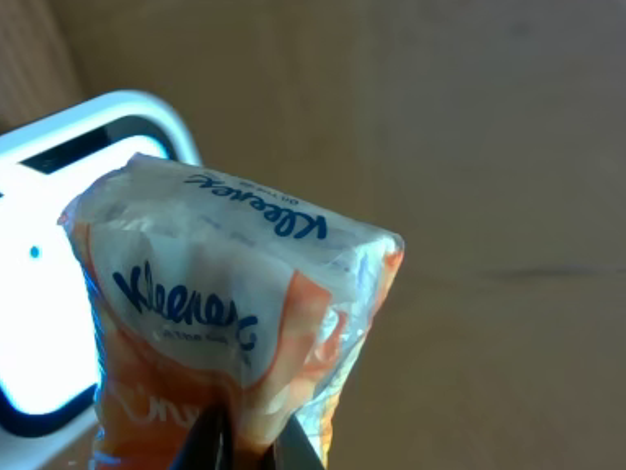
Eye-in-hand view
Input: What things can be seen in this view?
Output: a Kleenex tissue pack, a white object with a bright glowing area, a brown surface, and dark gripper tips
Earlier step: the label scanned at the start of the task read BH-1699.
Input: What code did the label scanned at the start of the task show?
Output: The label scanned at the start showed BH-1699.
Input: From this vantage point, how far off is the Kleenex tissue pack at [227, 301], in cm?
Output: 8.2
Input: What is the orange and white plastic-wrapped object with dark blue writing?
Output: a Kleenex tissue pack
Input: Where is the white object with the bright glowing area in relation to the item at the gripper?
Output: It is to the left of the item at the gripper, partly hidden behind it.
